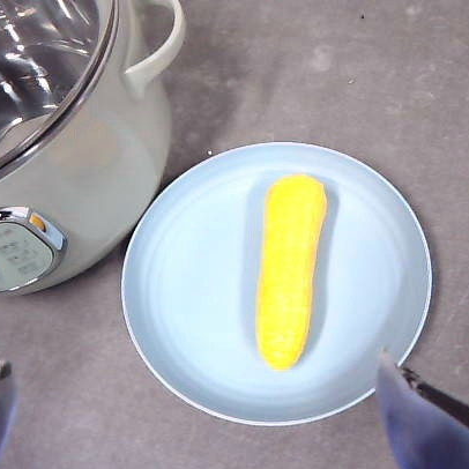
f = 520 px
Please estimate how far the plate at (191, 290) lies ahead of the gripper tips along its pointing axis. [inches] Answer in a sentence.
Only counting the approach direction, the plate at (191, 290) is forward of the fingertip plane by 8.9 in.
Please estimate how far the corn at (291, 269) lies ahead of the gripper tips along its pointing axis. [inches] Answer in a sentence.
Only counting the approach direction, the corn at (291, 269) is forward of the fingertip plane by 7.4 in.
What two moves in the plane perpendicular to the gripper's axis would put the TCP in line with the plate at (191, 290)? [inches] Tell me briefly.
You'd move 0.2 in to the left and 2.8 in down.
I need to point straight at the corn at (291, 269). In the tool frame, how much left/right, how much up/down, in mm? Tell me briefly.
Move 58 mm to the right and 41 mm down.
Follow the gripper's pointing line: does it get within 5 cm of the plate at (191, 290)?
No.
